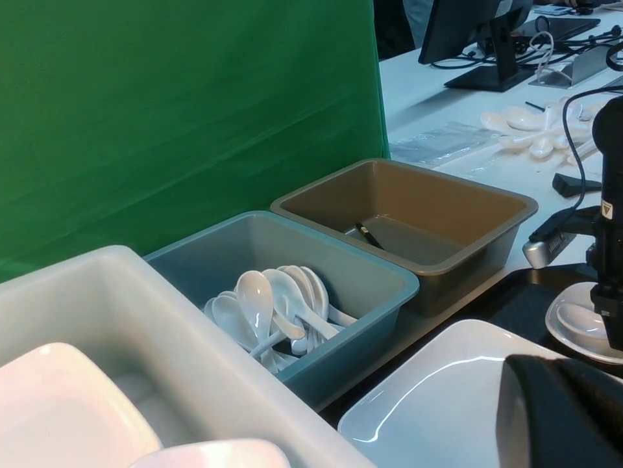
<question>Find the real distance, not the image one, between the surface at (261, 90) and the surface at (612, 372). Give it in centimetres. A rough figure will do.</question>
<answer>My estimate is 55 centimetres.</answer>
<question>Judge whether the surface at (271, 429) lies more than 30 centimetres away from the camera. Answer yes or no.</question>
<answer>yes</answer>
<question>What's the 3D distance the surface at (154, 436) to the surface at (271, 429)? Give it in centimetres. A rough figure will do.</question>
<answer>It comes to 13 centimetres.</answer>
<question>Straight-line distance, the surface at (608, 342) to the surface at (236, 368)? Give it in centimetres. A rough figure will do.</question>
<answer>I get 40 centimetres.</answer>
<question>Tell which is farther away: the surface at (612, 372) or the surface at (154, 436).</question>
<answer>Farther: the surface at (612, 372)</answer>
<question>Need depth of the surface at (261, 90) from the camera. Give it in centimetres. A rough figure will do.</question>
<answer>The camera is 80 centimetres from the surface at (261, 90).</answer>
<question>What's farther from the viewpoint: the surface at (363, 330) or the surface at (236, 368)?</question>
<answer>The surface at (363, 330).</answer>
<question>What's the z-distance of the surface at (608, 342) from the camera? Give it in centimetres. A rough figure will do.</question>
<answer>It's roughly 60 centimetres from the lens.</answer>
